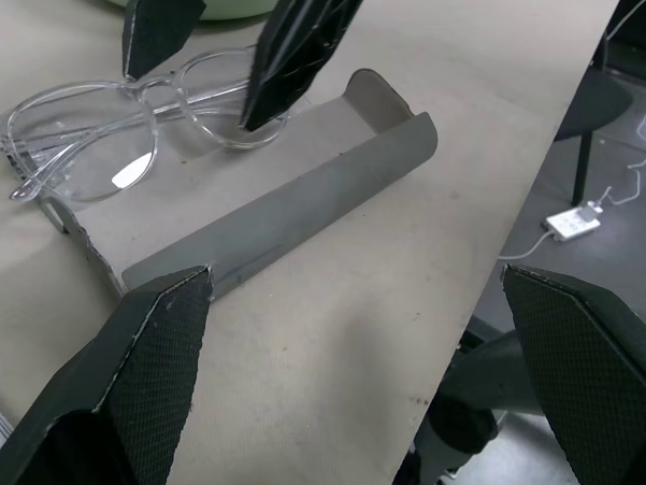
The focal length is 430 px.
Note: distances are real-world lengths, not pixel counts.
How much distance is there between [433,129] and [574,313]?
146 millimetres

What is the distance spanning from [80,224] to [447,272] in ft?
0.487

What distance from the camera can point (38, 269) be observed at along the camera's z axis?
0.153 metres

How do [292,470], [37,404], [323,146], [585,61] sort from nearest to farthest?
[37,404]
[292,470]
[323,146]
[585,61]

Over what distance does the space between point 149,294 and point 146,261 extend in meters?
0.053

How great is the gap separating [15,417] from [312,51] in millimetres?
150

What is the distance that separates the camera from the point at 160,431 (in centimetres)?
7.0

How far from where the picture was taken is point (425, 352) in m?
0.151

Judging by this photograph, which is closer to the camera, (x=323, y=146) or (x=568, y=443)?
(x=568, y=443)

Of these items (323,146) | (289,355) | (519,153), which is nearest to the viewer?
(289,355)

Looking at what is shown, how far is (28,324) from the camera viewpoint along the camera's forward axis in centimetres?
13.9

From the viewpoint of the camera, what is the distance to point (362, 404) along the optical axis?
0.446ft

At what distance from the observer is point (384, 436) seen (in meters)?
0.130

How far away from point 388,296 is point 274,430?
67mm

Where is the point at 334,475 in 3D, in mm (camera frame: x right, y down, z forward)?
(3, 68, 121)

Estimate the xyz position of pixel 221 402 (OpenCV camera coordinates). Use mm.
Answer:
(-31, 50, 131)

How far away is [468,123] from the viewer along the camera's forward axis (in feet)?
0.856

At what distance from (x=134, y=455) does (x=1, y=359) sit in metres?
0.101

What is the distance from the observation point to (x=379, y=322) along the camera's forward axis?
15.8 cm

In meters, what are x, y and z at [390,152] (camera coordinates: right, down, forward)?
(0.030, -0.040, 0.186)

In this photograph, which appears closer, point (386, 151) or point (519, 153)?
point (386, 151)

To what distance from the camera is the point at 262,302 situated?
156mm

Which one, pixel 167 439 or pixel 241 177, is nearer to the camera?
pixel 167 439
